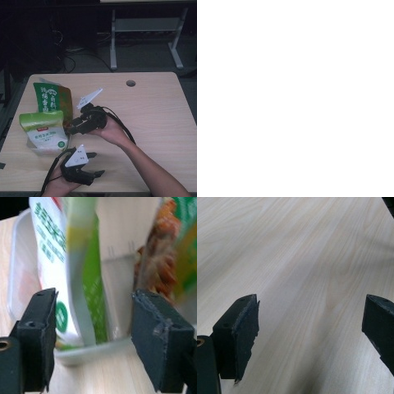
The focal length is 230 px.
Distance, the point at [135, 375] to the point at [173, 264]?
(1) 10.5 centimeters
(2) 6.7 centimeters
(3) 25.2 centimeters
(4) 16.2 centimeters
1
What is the depth value of the point at [135, 375]?
(1) 47.9 centimeters
(2) 21.9 centimeters
(3) 104.7 centimeters
2
How far from the camera would you say the point at [106, 345] is?
(1) 18.2 centimeters
(2) 95.0 centimeters
(3) 54.8 centimeters
(4) 31.6 centimeters
1
Camera distance of the point at [194, 258]?
(1) 78.6 centimeters
(2) 17.8 centimeters
(3) 37.4 centimeters
2
How far is the point at [90, 352] from where the picture was taken?
(1) 18.9 centimeters
(2) 35.3 centimeters
1
The point at [193, 242] closer than 40 centimeters to the lens?
(1) No
(2) Yes
2
Which is closer to where the photo was taken from, the point at [29, 247] or the point at [173, 264]?
(1) the point at [29, 247]
(2) the point at [173, 264]
2
Please compute the straight-line distance between the point at [106, 345] and the point at [90, 352]. [cm]
1.7 centimeters
